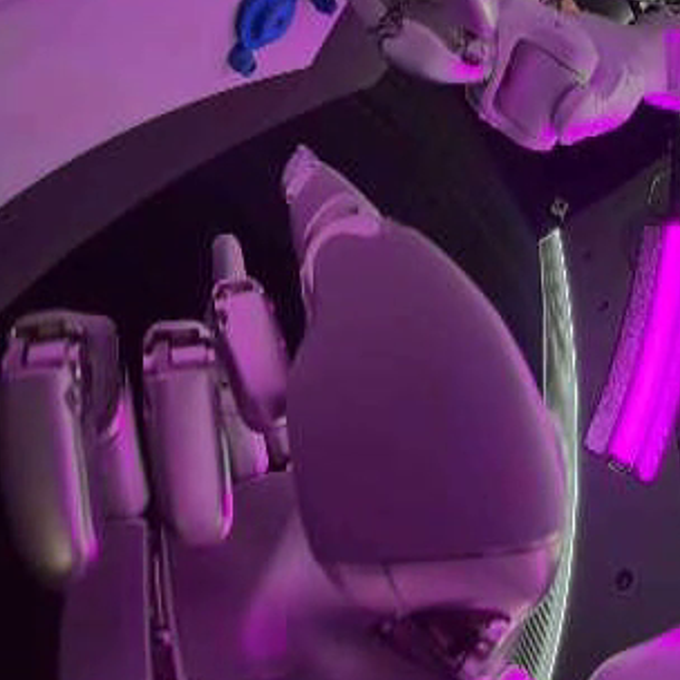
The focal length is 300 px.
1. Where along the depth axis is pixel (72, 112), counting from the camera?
~11.4 centimeters
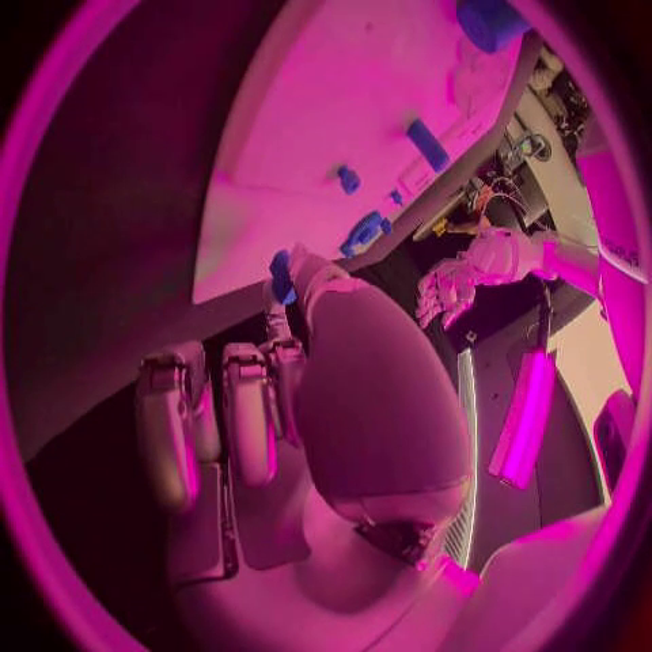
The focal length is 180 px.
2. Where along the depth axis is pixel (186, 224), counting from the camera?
~8.8 centimeters
